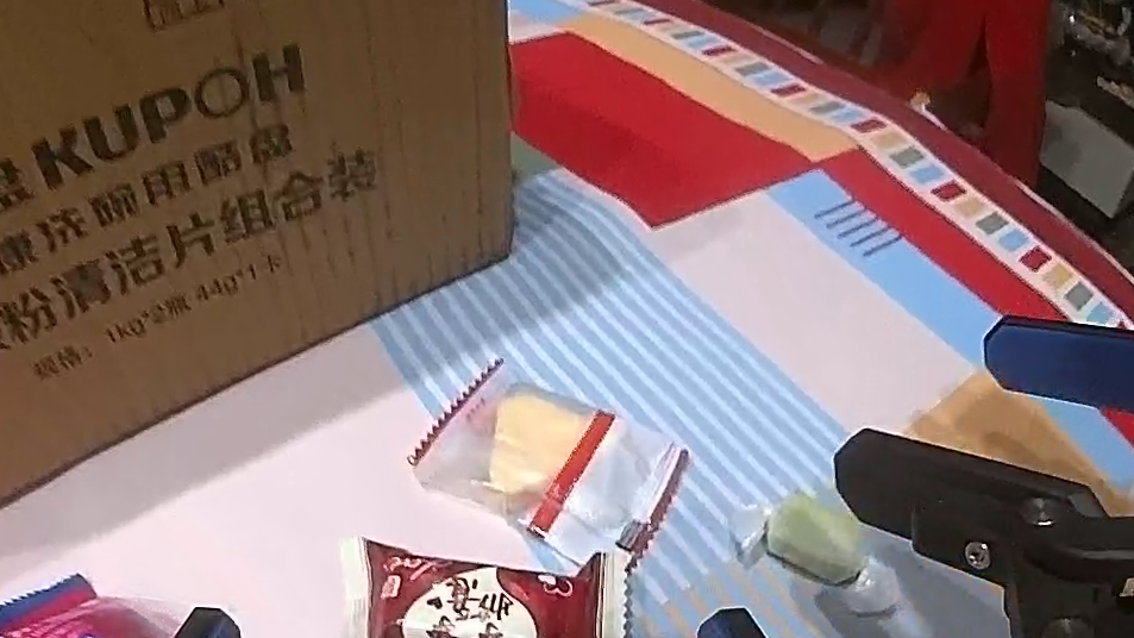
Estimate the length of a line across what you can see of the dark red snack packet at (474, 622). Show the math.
True size ≈ 6.2 cm
Endpoints: (347, 617), (626, 628)
Apparent size = sqrt((626 - 347)^2 + (628 - 617)^2) = 279 px
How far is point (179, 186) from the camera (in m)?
0.157
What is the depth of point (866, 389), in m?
0.205
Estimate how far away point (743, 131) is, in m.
0.305
